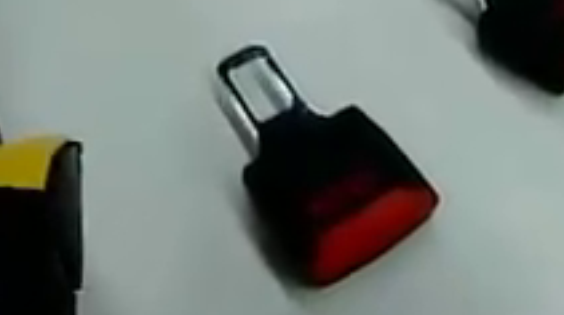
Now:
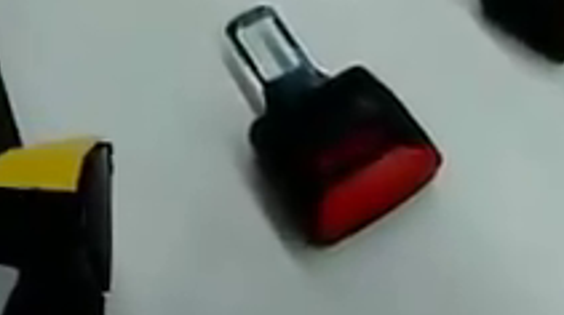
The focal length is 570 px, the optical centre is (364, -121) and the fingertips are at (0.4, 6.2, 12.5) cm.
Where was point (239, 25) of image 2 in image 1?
[230, 65]
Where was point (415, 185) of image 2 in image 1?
[412, 224]
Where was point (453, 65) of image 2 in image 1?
[449, 101]
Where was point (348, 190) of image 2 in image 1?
[344, 232]
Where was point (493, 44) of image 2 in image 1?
[489, 78]
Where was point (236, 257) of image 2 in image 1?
[231, 295]
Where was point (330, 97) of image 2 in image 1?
[324, 138]
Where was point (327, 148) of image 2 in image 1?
[322, 190]
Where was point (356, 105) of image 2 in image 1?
[351, 146]
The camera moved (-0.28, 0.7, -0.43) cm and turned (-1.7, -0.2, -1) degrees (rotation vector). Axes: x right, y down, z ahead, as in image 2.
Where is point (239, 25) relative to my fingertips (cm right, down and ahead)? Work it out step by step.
Match in image 1: (230, 65)
Lens distortion: too large to triangulate
Estimated depth ≈ 22.0 cm
Right of the camera ≈ -5.0 cm
Down from the camera ≈ 5.9 cm
Offset = (right, down, depth) − fingertips = (-5.0, 5.9, 22.0) − (0.4, 6.2, 12.5) = (-5.4, -0.3, 9.5) cm
Would the fingertips close on that exact spot? no
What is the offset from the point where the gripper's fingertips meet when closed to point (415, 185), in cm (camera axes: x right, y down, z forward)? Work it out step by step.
Match in image 1: (412, 224)
Lens distortion: too large to triangulate
Estimated depth ≈ 16.6 cm
Right of the camera ≈ 1.7 cm
Down from the camera ≈ 10.0 cm
Offset = (right, down, depth) − fingertips = (1.7, 10.0, 16.6) − (0.4, 6.2, 12.5) = (1.3, 3.8, 4.1) cm
Would the fingertips close on that exact spot? no
